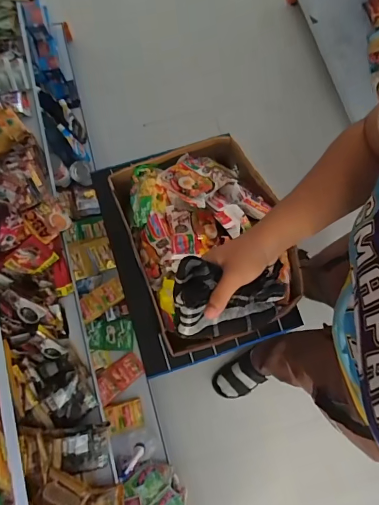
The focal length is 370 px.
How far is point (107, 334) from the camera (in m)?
1.15
